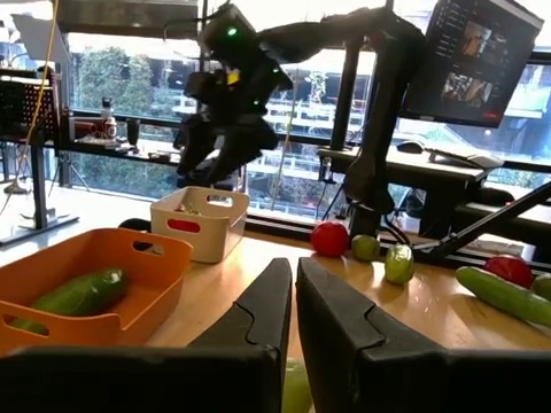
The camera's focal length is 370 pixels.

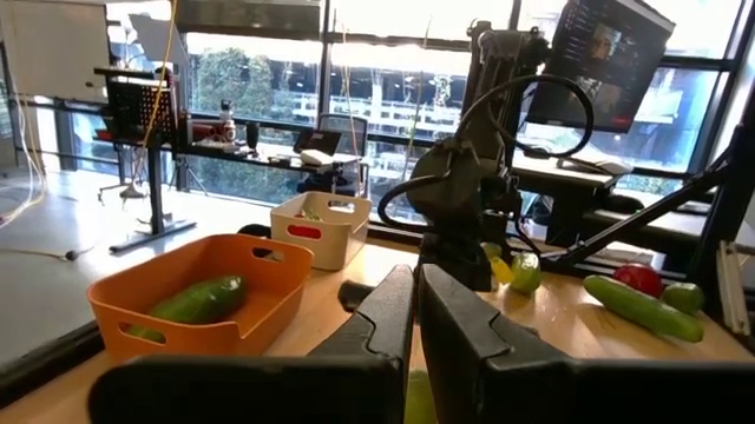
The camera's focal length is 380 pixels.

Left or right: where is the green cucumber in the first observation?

right

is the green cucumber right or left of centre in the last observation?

right

